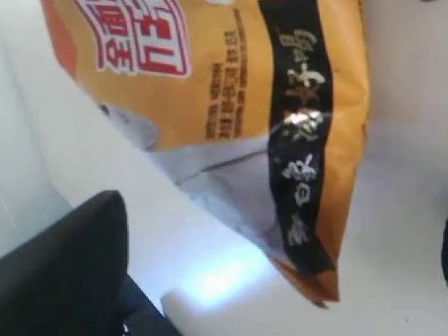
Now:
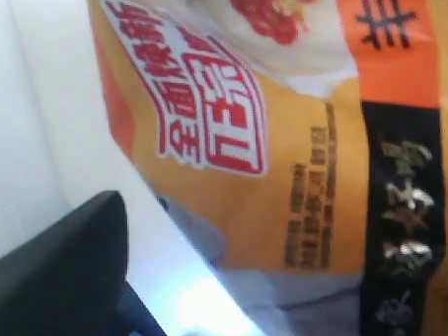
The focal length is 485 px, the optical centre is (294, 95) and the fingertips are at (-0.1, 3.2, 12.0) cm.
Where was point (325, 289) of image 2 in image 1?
[239, 151]
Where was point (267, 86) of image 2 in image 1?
out of view
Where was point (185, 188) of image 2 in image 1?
[121, 93]
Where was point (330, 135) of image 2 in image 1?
[240, 36]
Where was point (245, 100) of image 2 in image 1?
[168, 15]
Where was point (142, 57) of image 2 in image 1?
out of view
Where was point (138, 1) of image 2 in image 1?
out of view
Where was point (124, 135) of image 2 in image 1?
[68, 59]
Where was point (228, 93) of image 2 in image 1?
[152, 10]
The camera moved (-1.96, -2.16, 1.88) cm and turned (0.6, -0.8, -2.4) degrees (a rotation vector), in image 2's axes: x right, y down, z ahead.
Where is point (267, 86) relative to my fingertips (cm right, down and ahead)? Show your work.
In image 1: out of view, so can't triangulate
Depth by eye: about 10.3 cm
Right of the camera = (x - centre x) * depth / focal length = (267 - 294) * 10.3 / 485 = -0.6 cm
Down from the camera = (y - centre y) * depth / focal length = (86 - 95) * 10.3 / 485 = -0.2 cm
Offset = (right, down, depth) - fingertips = (-0.6, -0.2, 10.3) - (-0.1, 3.2, 12.0) = (-0.5, -3.4, -1.7) cm
Between the fingers? no
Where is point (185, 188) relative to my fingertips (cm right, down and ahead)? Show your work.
In image 1: (121, 93)
Lens distortion: small
With the camera's turn undone = (121, 93) rotated by (-0.6, 0.8, 2.4) degrees = (129, 91)
Parallax in y = 91 - 188 = -97 px
Pixels from centre = 91 - 95 = -4 px
Depth = (focal length * move down - pixels from centre * move ahead) / parallax = (485 * (-2.16) - (-4) * 1.88) / (-97) = (-1047.6 - (-7.52)) / (-97) = -1040.08 / (-97) = 10.7 cm
Right of the camera = (x - centre x) * depth / focal length = (185 - 294) * 10.7 / 485 = -2.4 cm
Down from the camera = (y - centre y) * depth / focal length = (188 - 95) * 10.7 / 485 = 2.1 cm
Offset = (right, down, depth) - fingertips = (-2.4, 2.1, 10.7) - (-0.1, 3.2, 12.0) = (-2.3, -1.1, -1.3) cm
Between the fingers? maybe
